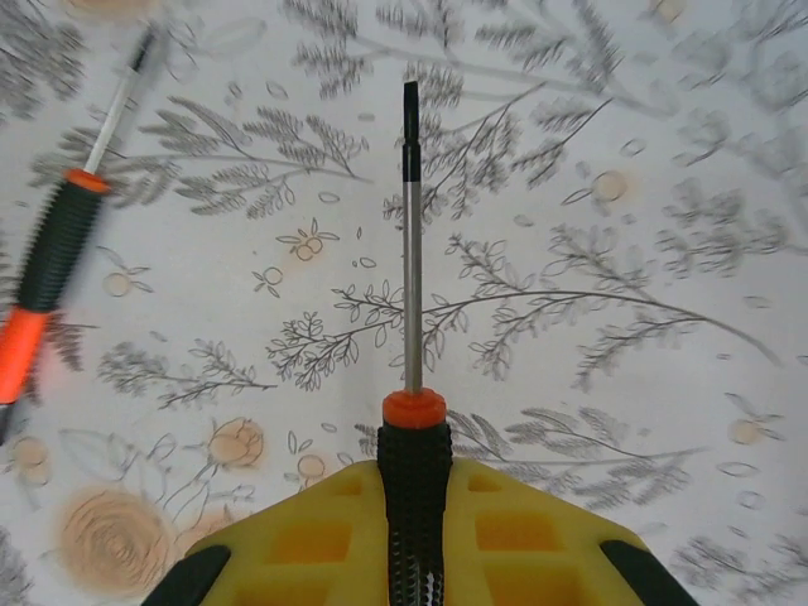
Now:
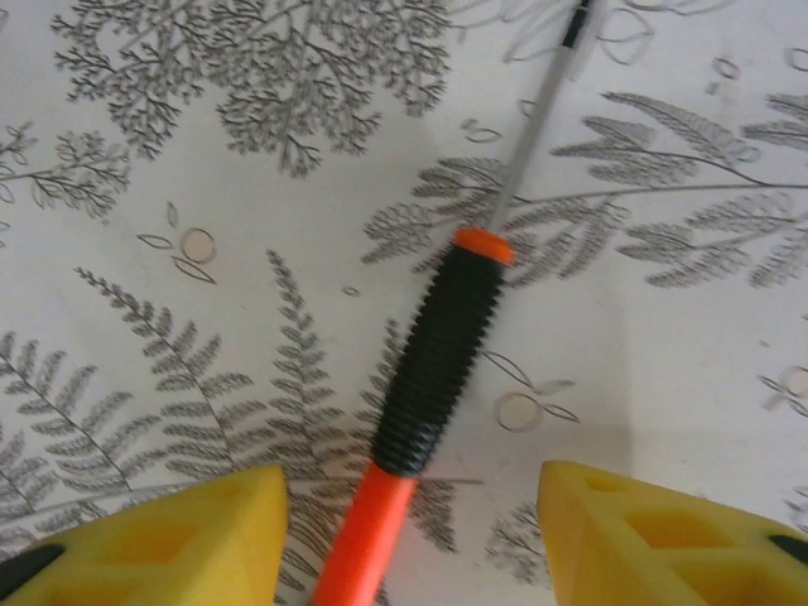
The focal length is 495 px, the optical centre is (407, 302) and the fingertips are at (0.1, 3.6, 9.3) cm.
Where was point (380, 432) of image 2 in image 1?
[24, 288]
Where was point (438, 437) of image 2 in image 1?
[56, 291]
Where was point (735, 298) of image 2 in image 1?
[238, 224]
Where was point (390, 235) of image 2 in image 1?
[45, 171]
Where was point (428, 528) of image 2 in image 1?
[65, 355]
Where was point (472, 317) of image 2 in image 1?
[80, 223]
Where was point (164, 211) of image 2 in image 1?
out of view
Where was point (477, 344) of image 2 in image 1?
[84, 240]
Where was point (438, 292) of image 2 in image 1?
[57, 206]
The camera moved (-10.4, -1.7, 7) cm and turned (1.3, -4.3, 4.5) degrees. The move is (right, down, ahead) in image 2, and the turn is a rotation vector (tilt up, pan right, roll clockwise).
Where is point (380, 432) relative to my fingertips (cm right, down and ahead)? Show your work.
In image 1: (24, 288)
Lens distortion: small
Without the rotation = (24, 288) rotated by (-1.3, 4.3, -4.5) degrees = (81, 327)
Shift in x = 81 - 380 = -299 px
Pixels from centre = 81 - 407 = -326 px
Depth = (focal length × move right - pixels from centre × move ahead) / shift = (495 × (-10.4) - (-326) × 7) / (-299) = (-5148 - (-2282)) / (-299) = -2866 / (-299) = 9.6 cm
Right of the camera = (x - centre x) × depth / focal length = (380 - 407) × 9.6 / 495 = -0.5 cm
Down from the camera = (y - centre y) × depth / focal length = (432 - 302) × 9.6 / 495 = 2.5 cm
Offset = (right, down, depth) - fingertips = (-0.5, 2.5, 9.6) - (0.1, 3.6, 9.3) = (-0.6, -1.1, 0.3) cm
If I closed now, would that point be between the fingertips? maybe
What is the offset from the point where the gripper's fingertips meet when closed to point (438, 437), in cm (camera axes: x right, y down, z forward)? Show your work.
In image 1: (56, 291)
Lens distortion: small
Without the rotation = (56, 291) rotated by (-1.3, 4.3, -4.5) degrees = (110, 327)
Shift in x = 110 - 438 = -328 px
Pixels from centre = 110 - 407 = -297 px
Depth = (focal length × move right - pixels from centre × move ahead) / shift = (495 × (-10.4) - (-297) × 7) / (-328) = (-5148 - (-2079)) / (-328) = -3069 / (-328) = 9.4 cm
Right of the camera = (x - centre x) × depth / focal length = (438 - 407) × 9.4 / 495 = 0.6 cm
Down from the camera = (y - centre y) × depth / focal length = (437 - 302) × 9.4 / 495 = 2.6 cm
Offset = (right, down, depth) - fingertips = (0.6, 2.6, 9.4) - (0.1, 3.6, 9.3) = (0.5, -1.0, 0.1) cm
If I closed now, would that point be between the fingertips? yes
